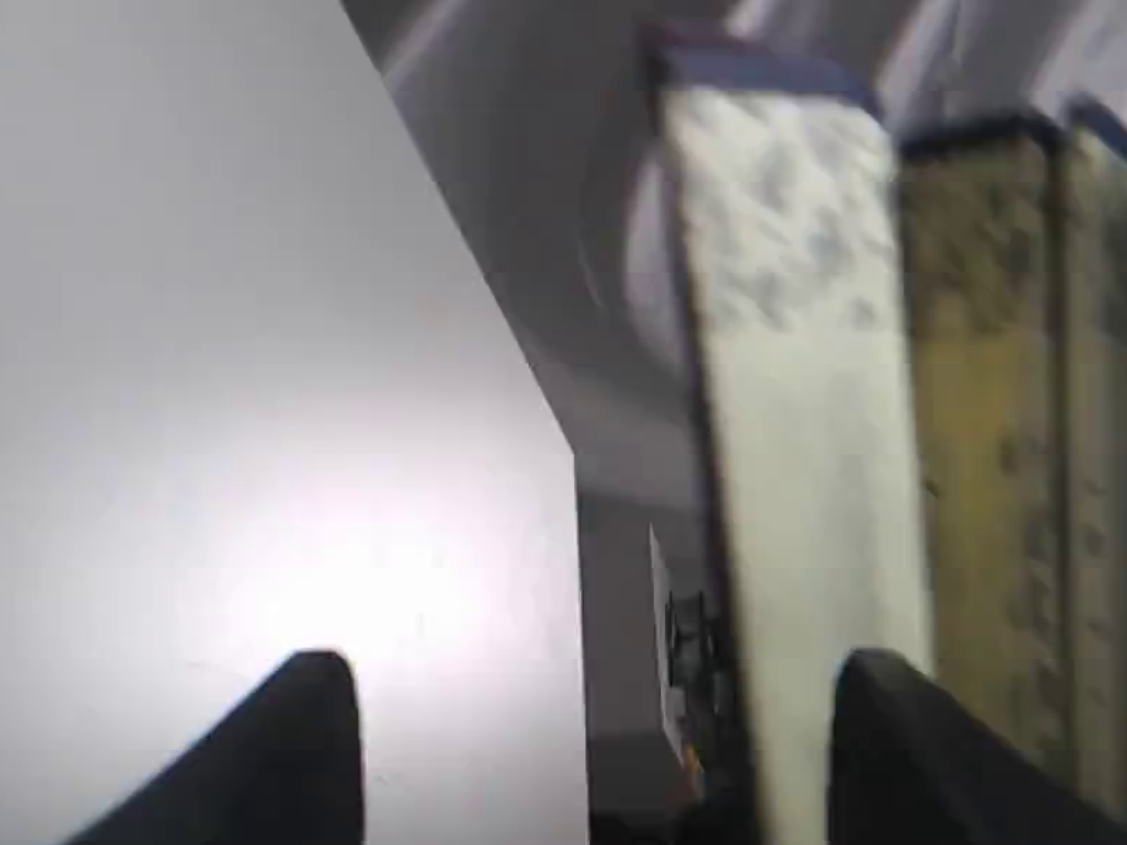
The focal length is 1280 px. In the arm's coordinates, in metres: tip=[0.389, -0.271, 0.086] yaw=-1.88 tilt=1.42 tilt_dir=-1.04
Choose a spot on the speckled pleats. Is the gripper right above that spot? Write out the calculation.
Speckled pleats: pixel (812, 425)
Spot straight below the gripper: left of the image
Gap right in the image ≈ 0.006 m
Gap up in the image ≈ 0.034 m
Image right, in the arm's axes = (cos(yaw), sin(yaw)) = (cos(-1.88), sin(-1.88)) = (-0.304, -0.953)
Image up, in the arm's axes = (-sin(yaw), cos(yaw)) = (0.953, -0.304)
Move = gap right × image right + gap up × image up = 0.006 × (-0.304, -0.953) + 0.034 × (0.953, -0.304) = (0.031, -0.016) m
New position = tip + move = (0.389, -0.271) + (0.031, -0.016) = (0.420, -0.287) m
Distance to move = √(0.031² + (-0.016)²) = 0.035 m
Lined up (within 0.02 m)? 0.035 ≥ 0.02, so no
